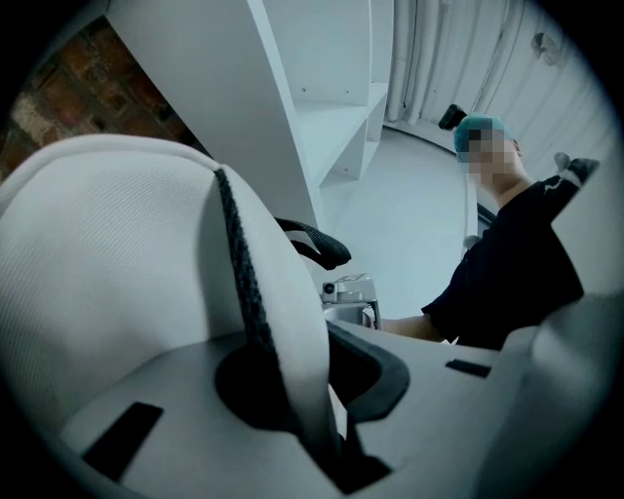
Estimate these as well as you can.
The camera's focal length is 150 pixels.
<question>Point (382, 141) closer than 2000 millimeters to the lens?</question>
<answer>Yes.</answer>
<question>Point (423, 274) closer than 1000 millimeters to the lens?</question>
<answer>Yes.</answer>
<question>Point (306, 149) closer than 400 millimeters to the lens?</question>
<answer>Yes.</answer>
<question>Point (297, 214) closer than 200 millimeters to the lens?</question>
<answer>No.</answer>
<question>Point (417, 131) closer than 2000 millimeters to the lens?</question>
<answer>Yes.</answer>
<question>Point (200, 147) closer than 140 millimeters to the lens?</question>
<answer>No.</answer>
